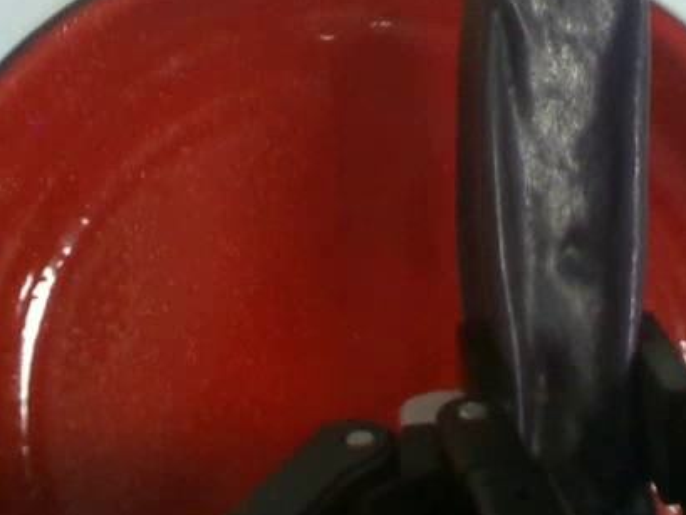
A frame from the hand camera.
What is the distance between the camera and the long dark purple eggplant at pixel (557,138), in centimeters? It's about 16.5 cm away.
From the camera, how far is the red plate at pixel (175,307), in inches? Its depth is about 10.7 in.
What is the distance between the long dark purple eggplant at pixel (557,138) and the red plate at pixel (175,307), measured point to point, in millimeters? About 138 mm.
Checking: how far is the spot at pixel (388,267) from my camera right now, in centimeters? It's roughly 27.8 cm from the lens.
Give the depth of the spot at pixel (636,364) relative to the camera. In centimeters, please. Close to 16.6 cm.
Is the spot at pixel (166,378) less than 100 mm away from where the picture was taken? No.
